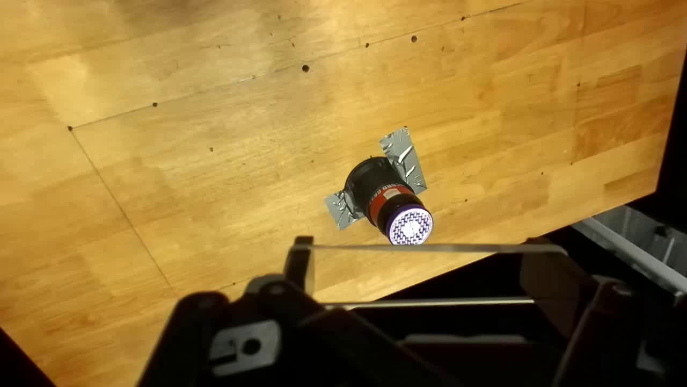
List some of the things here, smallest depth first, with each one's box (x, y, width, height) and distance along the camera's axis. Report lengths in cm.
black cylindrical container: [346, 157, 87, 87], 54.5 cm
silver duct tape: [325, 126, 102, 104], 62.0 cm

